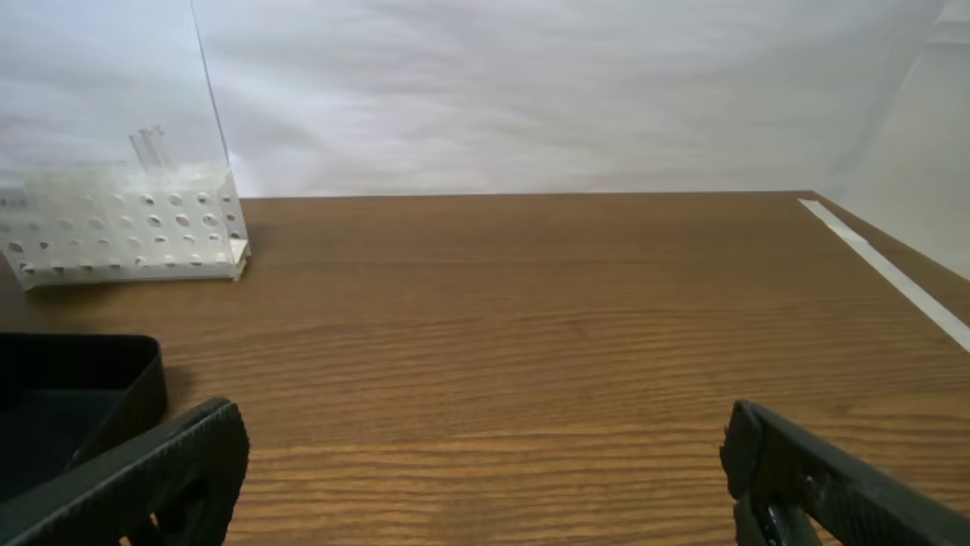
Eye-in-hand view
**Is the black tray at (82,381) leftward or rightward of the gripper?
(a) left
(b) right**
a

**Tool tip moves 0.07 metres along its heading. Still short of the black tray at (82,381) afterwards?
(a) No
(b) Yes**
b

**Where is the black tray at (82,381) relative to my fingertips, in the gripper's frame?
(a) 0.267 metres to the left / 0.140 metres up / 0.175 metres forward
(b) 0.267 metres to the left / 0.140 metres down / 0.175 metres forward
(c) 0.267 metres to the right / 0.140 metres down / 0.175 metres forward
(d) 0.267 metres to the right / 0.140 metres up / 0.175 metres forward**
b

